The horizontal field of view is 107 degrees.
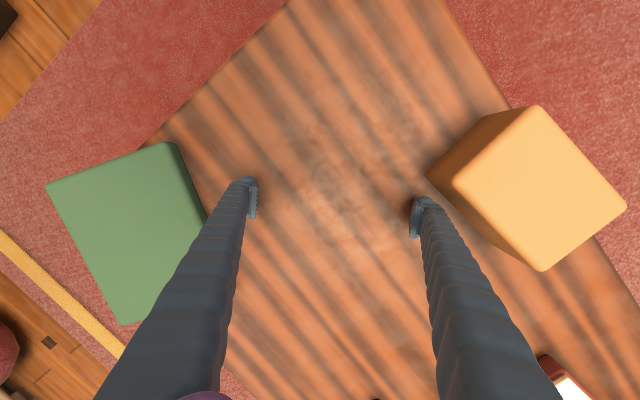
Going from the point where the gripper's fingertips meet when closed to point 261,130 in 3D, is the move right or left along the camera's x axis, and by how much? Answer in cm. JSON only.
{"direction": "left", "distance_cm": 9.2}

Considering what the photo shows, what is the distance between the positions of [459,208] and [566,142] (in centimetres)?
10.8

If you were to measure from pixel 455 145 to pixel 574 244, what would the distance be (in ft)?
0.480

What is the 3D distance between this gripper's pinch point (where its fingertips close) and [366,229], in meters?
0.060

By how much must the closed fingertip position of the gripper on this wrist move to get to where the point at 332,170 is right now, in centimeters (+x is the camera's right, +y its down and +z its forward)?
(-0.1, -4.3, 0.3)

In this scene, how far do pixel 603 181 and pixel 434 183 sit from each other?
13.9 cm

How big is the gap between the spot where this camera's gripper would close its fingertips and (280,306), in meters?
0.177

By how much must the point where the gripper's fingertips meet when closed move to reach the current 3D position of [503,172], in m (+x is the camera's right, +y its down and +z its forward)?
(0.152, -0.030, -0.084)

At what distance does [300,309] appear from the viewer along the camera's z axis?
35.0 centimetres

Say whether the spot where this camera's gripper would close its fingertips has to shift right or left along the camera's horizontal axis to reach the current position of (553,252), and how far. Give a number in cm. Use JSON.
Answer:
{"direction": "right", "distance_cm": 21.1}

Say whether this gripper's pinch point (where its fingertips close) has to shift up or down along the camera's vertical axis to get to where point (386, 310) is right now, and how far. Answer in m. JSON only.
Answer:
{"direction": "down", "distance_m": 0.155}

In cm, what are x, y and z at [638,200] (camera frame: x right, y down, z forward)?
(95.4, 0.2, 70.8)

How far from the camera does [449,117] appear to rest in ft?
0.937

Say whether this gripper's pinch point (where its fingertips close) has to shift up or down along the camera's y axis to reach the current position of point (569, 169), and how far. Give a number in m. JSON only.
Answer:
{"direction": "up", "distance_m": 0.033}

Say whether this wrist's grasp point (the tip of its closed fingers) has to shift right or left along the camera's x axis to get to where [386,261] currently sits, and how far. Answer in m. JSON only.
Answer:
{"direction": "right", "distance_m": 0.075}

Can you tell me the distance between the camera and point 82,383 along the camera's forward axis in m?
0.986

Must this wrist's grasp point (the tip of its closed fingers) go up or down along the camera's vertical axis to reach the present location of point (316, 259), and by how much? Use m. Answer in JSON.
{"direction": "down", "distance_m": 0.079}

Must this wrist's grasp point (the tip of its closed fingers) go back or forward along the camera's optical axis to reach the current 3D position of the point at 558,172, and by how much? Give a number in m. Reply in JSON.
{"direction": "back", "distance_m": 0.087}

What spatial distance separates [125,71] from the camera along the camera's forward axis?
2.326 feet

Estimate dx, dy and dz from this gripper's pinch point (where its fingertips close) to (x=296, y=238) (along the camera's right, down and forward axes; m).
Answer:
(-0.050, 0.048, 0.025)
